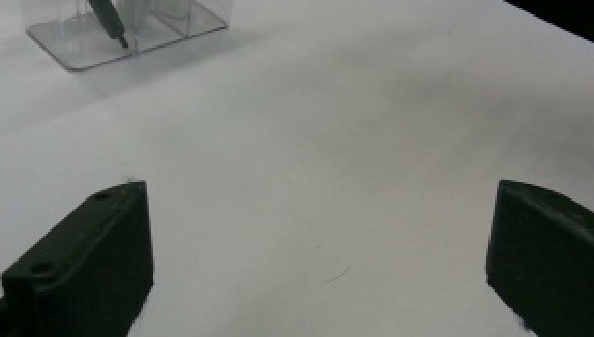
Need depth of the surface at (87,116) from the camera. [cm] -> 23.4 cm
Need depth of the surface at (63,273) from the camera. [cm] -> 6.4 cm
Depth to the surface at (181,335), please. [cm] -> 16.3 cm
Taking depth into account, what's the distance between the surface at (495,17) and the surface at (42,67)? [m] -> 0.445 m
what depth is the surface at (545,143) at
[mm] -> 324 mm
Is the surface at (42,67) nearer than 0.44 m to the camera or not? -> yep
